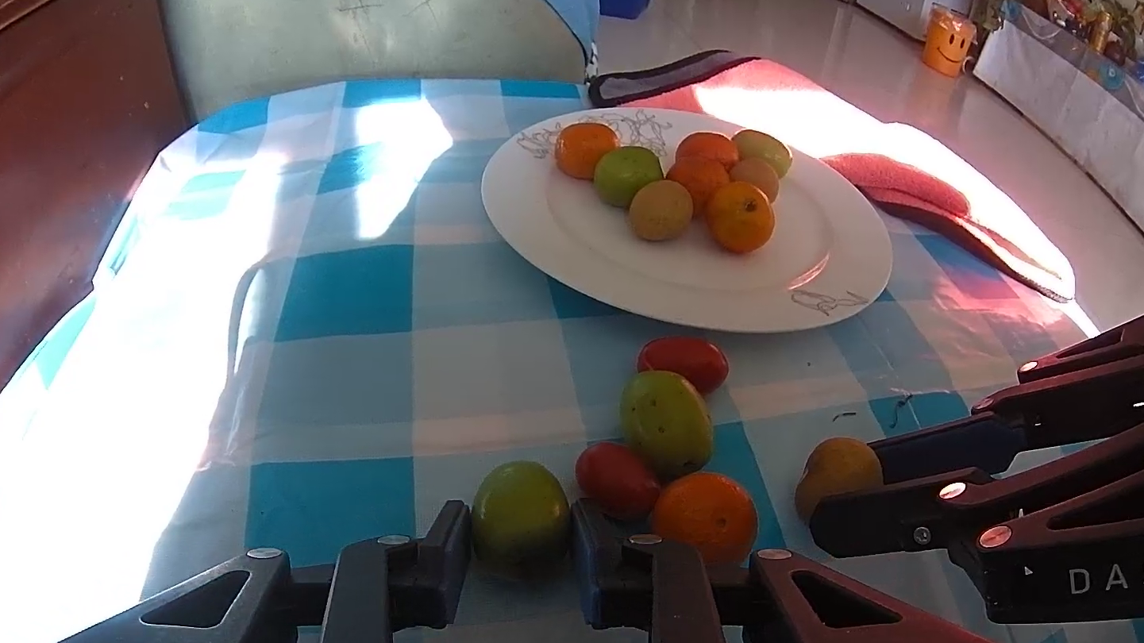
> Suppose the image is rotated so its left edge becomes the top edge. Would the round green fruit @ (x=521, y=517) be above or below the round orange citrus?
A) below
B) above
B)
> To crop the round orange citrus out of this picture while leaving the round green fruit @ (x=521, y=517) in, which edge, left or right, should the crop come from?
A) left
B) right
B)
